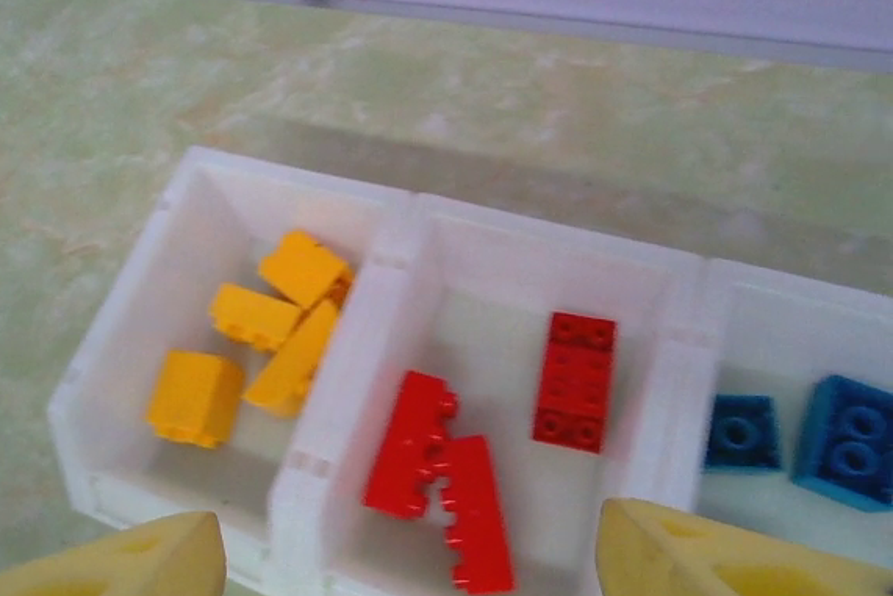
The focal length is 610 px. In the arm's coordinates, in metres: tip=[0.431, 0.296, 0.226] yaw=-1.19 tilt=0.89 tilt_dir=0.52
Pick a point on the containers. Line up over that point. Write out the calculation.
Containers: at (396, 240)
Going straight down, the gripper lands at: (481, 566)
Offset right in the picture ~ -0.024 m
Offset up in the picture ~ 0.128 m
Picture right, in the arm's axes = (cos(yaw), sin(yaw)) = (cos(-1.19), sin(-1.19)) = (0.372, -0.928)
Picture up, in the arm's axes = (-sin(yaw), cos(yaw)) = (0.928, 0.372)
Move = offset right * picture right + offset up * picture up = -0.024 * (0.372, -0.928) + 0.128 * (0.928, 0.372) = (0.110, 0.070) m
Goal = tip + move = (0.431, 0.296) + (0.110, 0.070) = (0.541, 0.366) m
Distance to move = sqrt(0.110**2 + 0.070**2) = 0.130 m
Already lined up (within 0.02 m)? 0.130 >= 0.02, so no
